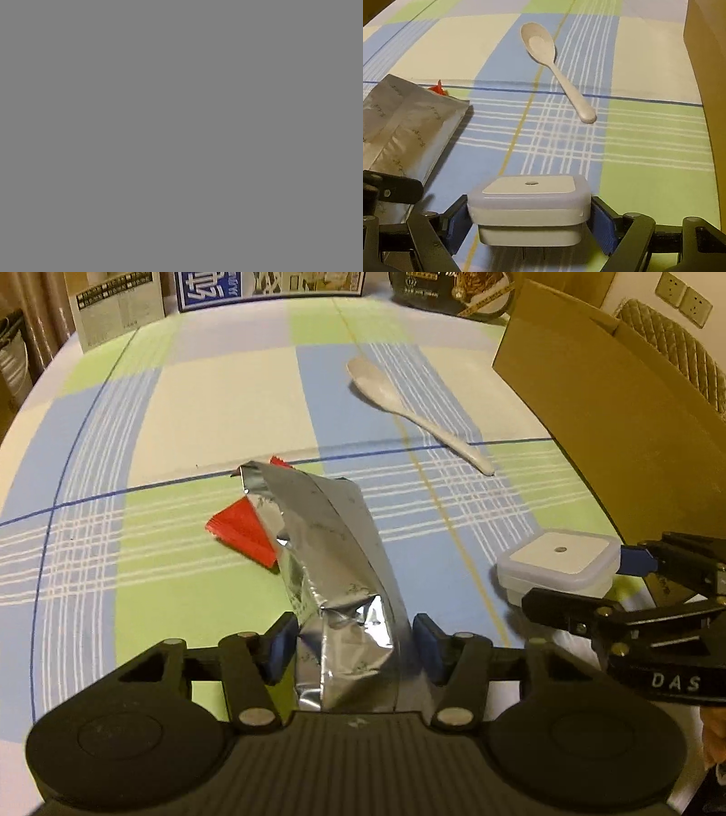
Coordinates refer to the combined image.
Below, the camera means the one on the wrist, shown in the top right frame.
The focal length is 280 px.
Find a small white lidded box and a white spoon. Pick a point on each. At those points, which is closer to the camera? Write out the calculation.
Small white lidded box: pixel (530, 201), depth ~ 10.9 cm
White spoon: pixel (552, 63), depth ~ 29.3 cm
Compare the depths: 10.9 < 29.3
Answer: small white lidded box
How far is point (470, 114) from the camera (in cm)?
26.4
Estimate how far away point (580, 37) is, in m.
0.330
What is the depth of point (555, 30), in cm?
34.7
